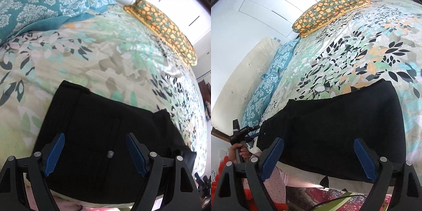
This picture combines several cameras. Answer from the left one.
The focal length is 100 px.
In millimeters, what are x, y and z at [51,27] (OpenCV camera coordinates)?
(-167, -261, 218)

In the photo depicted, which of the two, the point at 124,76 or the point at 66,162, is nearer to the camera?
the point at 66,162

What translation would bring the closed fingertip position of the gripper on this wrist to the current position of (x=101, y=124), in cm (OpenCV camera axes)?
(1.0, -0.9, 1.4)

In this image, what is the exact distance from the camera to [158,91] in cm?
33.7

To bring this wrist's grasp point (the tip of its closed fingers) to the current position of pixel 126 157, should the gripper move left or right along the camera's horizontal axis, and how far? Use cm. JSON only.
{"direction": "right", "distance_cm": 5.1}

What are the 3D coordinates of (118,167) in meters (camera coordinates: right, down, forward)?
(0.023, 0.099, 0.138)

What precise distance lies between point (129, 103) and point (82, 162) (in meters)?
0.176

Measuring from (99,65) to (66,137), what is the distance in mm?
204

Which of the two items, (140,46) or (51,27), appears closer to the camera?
(51,27)

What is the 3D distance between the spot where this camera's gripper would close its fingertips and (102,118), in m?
0.027

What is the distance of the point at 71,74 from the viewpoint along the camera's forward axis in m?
0.205

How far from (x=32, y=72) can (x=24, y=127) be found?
0.382ft

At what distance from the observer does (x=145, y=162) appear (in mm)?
65

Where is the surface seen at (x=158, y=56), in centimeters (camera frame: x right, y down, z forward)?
(31.7, -28.0, 47.4)

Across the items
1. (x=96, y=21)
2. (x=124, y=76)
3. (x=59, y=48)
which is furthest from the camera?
(x=96, y=21)

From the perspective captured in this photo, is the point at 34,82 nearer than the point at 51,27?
Yes

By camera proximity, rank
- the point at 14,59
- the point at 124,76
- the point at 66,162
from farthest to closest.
the point at 124,76, the point at 14,59, the point at 66,162

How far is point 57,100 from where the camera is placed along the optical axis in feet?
0.409

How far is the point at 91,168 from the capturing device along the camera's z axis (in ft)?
0.393

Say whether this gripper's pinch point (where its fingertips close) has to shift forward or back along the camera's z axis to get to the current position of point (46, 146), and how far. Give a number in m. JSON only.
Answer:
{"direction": "back", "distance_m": 0.055}

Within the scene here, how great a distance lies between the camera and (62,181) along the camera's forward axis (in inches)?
3.95

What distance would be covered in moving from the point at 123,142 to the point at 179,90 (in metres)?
0.525

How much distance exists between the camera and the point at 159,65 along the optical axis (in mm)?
433

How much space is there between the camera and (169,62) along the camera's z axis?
1.747 ft

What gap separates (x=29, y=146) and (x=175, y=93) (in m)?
0.577

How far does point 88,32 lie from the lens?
0.939 feet

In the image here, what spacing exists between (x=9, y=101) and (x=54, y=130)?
0.123 metres
